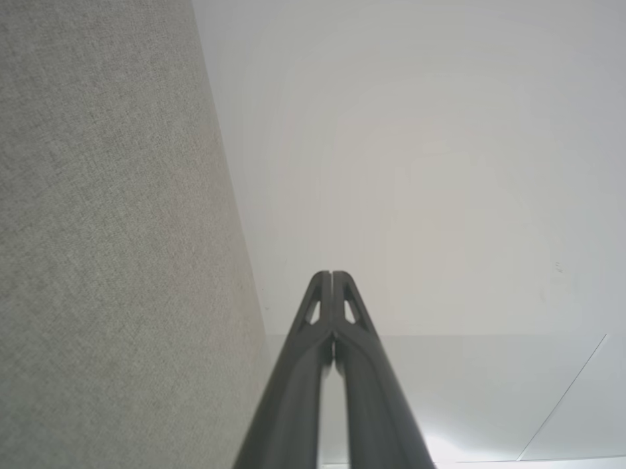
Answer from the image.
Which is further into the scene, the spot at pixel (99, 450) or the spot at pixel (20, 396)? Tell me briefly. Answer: That's the spot at pixel (99, 450).
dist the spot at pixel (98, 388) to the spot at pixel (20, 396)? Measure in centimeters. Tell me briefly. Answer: About 4.5 centimetres, straight-line.
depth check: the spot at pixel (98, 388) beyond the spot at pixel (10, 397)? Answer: yes
